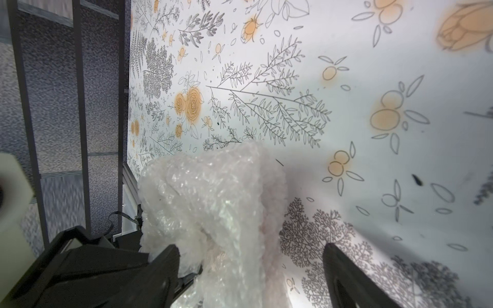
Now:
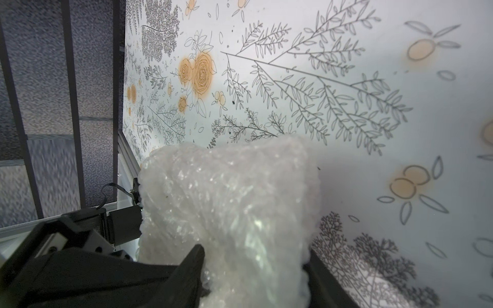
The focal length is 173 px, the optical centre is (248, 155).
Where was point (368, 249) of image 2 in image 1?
[323, 221]
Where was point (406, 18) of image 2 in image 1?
[318, 54]
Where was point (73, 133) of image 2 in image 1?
[82, 168]
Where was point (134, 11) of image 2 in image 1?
[136, 60]
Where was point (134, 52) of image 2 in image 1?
[137, 92]
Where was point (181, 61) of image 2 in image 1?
[176, 96]
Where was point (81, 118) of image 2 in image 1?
[89, 154]
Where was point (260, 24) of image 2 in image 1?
[232, 63]
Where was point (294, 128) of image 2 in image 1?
[263, 137]
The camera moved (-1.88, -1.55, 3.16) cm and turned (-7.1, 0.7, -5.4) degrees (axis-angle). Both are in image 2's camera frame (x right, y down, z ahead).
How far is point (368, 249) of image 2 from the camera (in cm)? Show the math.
In image 1: (323, 221)
Lens distortion: small, but non-square pixels can throw off triangulation
Depth by eye ≈ 9.5 cm
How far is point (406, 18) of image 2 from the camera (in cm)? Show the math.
In image 1: (318, 54)
Lens distortion: small, but non-square pixels can throw off triangulation
Depth by eye ≈ 7.8 cm
